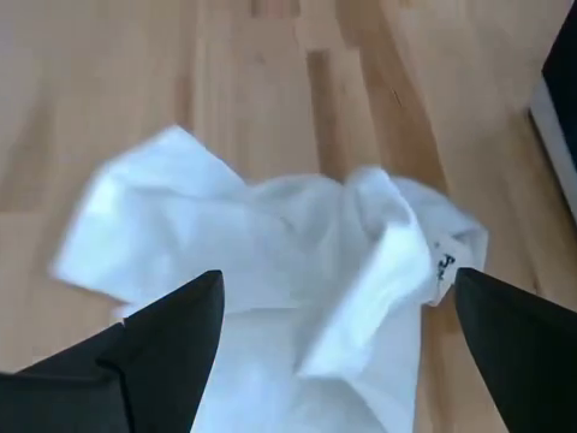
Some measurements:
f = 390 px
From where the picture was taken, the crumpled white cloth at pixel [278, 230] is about 25.3 centimeters away.
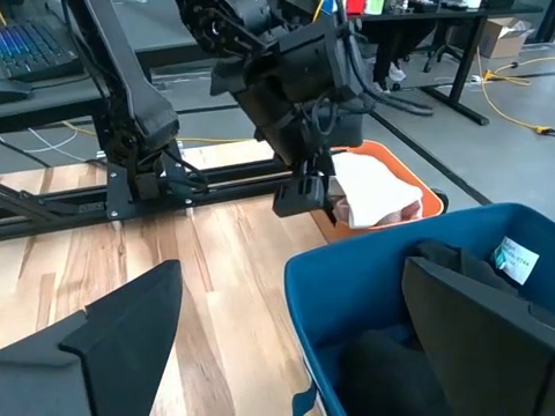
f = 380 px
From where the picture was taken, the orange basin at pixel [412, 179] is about 53.8 centimeters away.
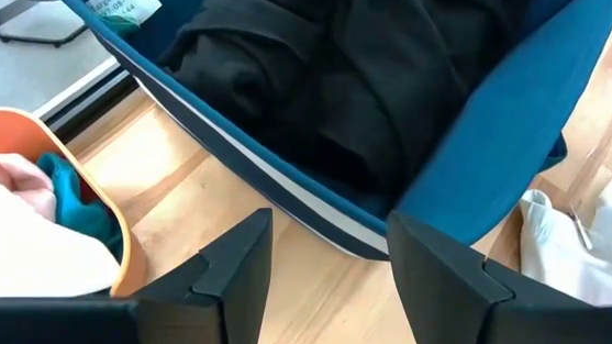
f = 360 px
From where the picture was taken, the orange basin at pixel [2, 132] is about 22.2 centimeters away.
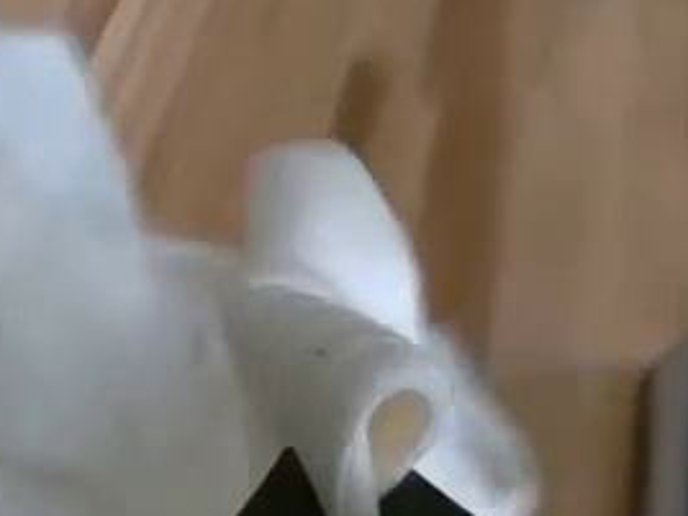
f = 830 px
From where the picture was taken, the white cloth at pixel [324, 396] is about 9.7 centimeters away.
